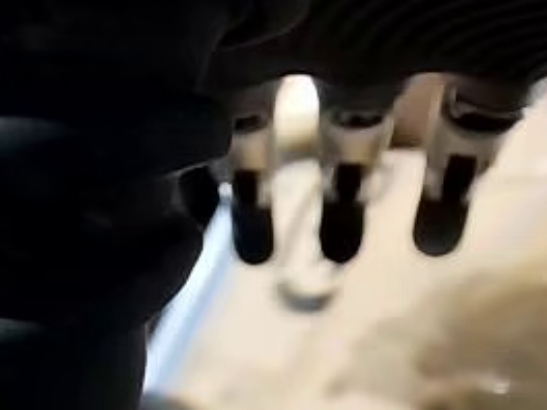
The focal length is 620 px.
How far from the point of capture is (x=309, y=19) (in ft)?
0.292

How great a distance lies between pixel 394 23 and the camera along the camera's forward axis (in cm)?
9.0

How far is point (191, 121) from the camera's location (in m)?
0.059

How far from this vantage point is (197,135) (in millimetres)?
60

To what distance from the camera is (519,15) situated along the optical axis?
8.9cm

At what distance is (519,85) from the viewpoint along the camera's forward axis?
106mm

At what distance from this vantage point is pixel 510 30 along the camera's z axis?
0.091 meters

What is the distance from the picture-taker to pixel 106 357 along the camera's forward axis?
5.9cm

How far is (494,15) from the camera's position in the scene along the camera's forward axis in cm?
8.9
